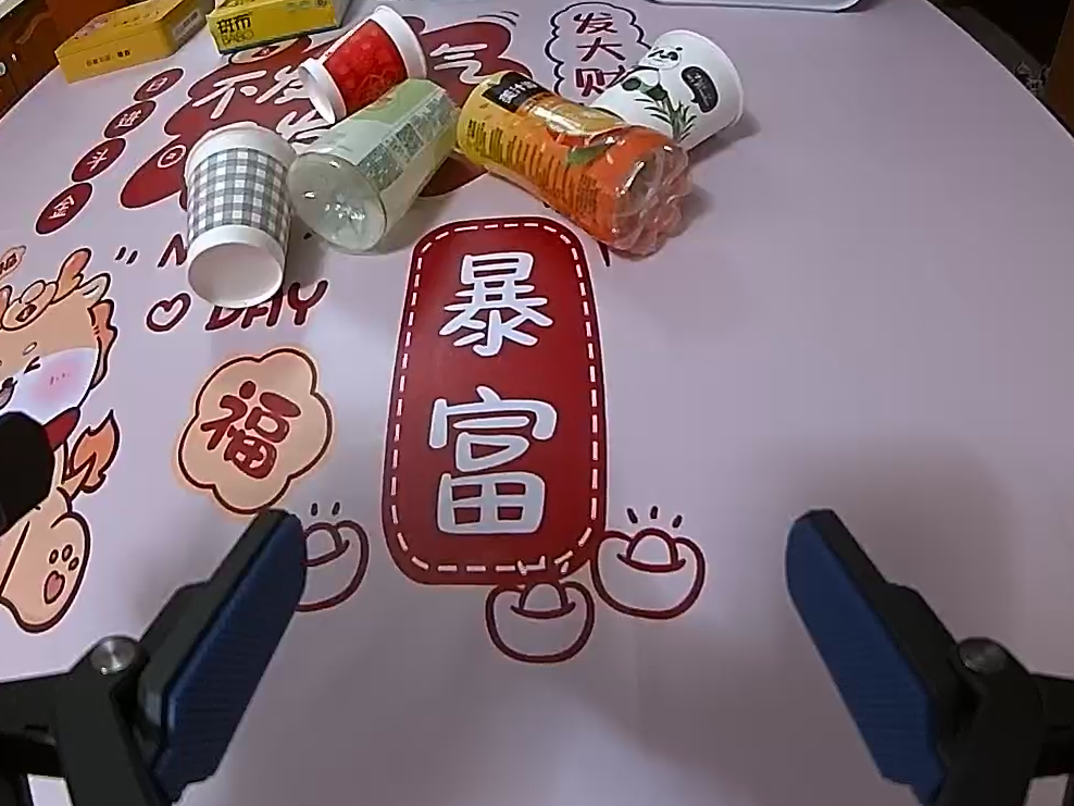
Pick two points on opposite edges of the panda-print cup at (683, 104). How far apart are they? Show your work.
Actual span ≈ 6.2 cm
Endpoints: (640, 59), (713, 135)
Span in pixels = sqrt((713 - 640)^2 + (135 - 59)^2) = 105 px
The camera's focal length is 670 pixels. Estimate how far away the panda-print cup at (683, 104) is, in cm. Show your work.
Distance = focal length * actual span / span in pixels = 670 * 6.2 / 105 = 39.6 cm
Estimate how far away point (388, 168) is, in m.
0.33
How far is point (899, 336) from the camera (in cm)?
30.5
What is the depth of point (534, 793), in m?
0.19
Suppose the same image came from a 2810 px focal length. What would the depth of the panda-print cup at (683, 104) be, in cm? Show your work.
Distance = focal length * actual span / span in pixels = 2810 * 6.2 / 105 = 165.9 cm
